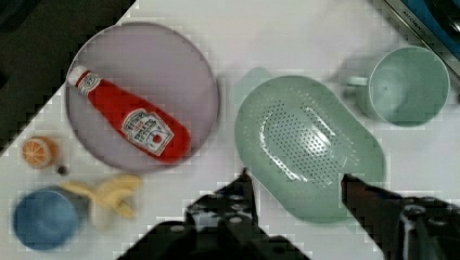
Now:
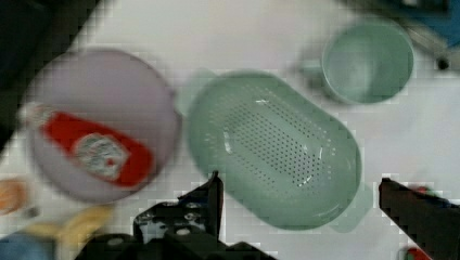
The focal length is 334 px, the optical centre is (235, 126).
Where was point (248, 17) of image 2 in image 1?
[213, 14]
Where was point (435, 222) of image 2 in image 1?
on the gripper
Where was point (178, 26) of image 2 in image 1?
[147, 12]
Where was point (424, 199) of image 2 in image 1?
on the gripper
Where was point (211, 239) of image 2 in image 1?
on the gripper
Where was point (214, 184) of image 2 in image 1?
on the gripper
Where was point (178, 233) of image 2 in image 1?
on the gripper
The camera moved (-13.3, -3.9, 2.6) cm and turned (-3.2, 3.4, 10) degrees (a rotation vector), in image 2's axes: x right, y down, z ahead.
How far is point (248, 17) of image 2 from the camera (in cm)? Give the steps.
Match in image 1: (213, 14)
Lens distortion: small
Corrected for the turn = (213, 14) rotated by (3.2, -3.4, -10) degrees = (171, -1)
Parallax in x = 171 - 248 = -77 px
Pixels from centre = 171 - 235 = -64 px
Depth = (focal length * move right - pixels from centre * move ahead) / parallax = (334 * (-13.3) - (-64) * 2.6) / (-77) = (-4442.2 - (-166.4)) / (-77) = -4275.8 / (-77) = 55.5 cm
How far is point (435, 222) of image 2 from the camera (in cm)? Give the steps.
Match in image 1: it moves with the camera, so can't triangulate
Depth ~ 12.6 cm
